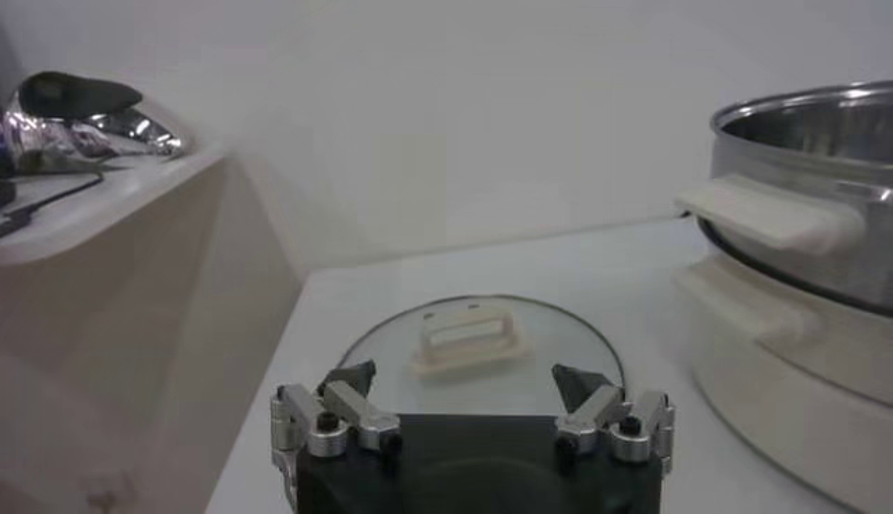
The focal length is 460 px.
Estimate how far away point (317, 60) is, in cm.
58.8
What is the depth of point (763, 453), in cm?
33.3
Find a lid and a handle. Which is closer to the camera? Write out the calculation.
Lid: at (466, 352), depth ≈ 41.5 cm
Handle: at (796, 222), depth ≈ 22.3 cm
Depths: 22.3 < 41.5
Closer: handle
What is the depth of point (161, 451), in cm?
85.5
